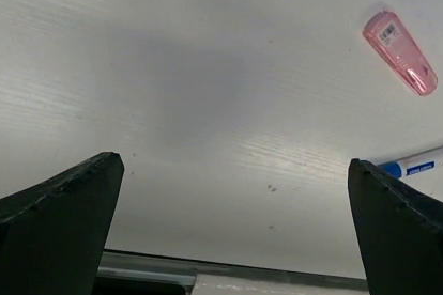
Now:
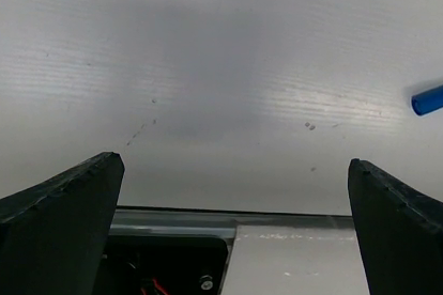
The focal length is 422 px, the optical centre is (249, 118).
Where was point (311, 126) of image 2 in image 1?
[273, 188]
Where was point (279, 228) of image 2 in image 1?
[236, 279]
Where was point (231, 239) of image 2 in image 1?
[190, 287]
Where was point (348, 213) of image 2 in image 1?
[300, 270]
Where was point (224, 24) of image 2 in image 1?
[204, 94]
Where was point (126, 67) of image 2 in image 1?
[114, 123]
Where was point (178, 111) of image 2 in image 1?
[154, 165]
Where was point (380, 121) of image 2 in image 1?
[334, 188]
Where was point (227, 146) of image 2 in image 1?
[195, 200]
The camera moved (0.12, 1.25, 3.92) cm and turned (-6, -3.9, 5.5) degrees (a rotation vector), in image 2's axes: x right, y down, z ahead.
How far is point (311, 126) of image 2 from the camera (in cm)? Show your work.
Same point in image 1: (273, 188)
Lens distortion: small
Without the rotation = (273, 188) rotated by (6, 3.9, -5.5) degrees = (306, 140)
Shift in y = 140 - 126 = 14 px
Pixels from centre = 140 - 118 = 22 px
Depth = (focal length * move down - pixels from centre * move ahead) / shift = (422 * 1.25 - 22 * 3.92) / 14 = (527.5 - 86.24) / 14 = 441.26 / 14 = 31.5 cm
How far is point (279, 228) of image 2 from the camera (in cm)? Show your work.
Same point in image 1: (236, 279)
Lens distortion: small
Without the rotation = (236, 279) rotated by (6, 3.9, -5.5) degrees = (278, 230)
Shift in y = 230 - 228 = 2 px, too small to triangulate
Depth ~ 35.8 cm
